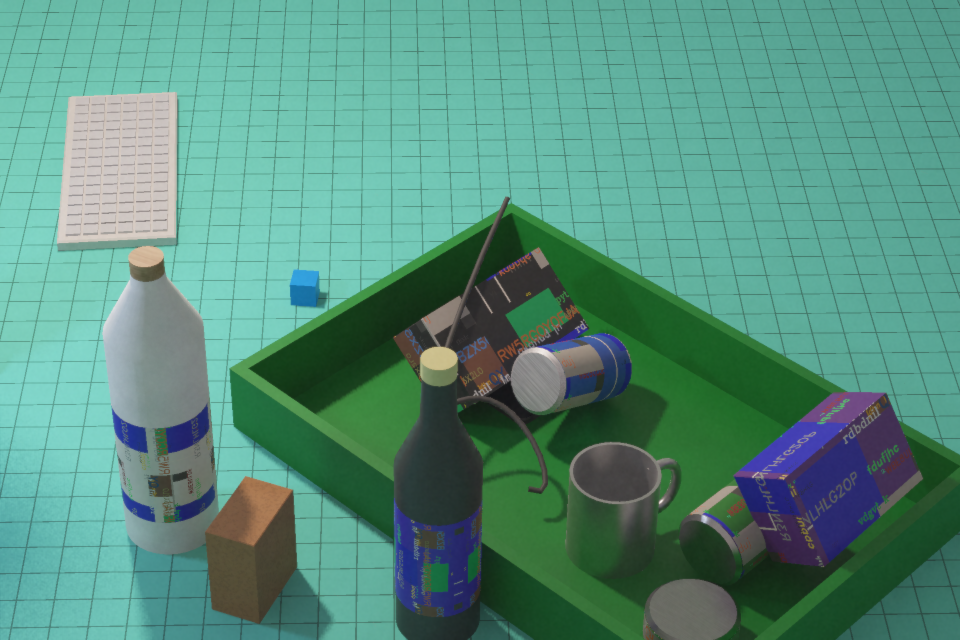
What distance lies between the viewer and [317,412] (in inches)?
83.59

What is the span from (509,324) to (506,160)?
0.425m

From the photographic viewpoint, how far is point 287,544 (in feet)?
6.282

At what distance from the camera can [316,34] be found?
271.1 centimetres

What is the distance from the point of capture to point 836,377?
218.4 centimetres

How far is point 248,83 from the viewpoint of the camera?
261.6 centimetres

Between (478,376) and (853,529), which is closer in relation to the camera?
(853,529)

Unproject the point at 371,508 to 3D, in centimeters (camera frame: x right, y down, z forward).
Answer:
(-10.2, 17.7, 198.8)

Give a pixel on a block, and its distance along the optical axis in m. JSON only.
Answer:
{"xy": [304, 288], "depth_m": 2.250}

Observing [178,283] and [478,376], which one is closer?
[478,376]

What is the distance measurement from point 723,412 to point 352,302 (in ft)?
1.283

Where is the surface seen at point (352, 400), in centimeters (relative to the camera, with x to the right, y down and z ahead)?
(-12.9, 8.1, 213.9)

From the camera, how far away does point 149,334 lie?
181.8 cm

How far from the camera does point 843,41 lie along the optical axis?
107.01 inches

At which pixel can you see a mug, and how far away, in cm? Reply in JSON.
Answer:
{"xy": [610, 525], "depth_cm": 190.4}

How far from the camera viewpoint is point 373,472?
195.7 centimetres

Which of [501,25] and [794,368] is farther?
[501,25]

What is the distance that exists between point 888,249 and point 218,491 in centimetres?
81.7

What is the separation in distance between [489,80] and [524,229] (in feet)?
1.344
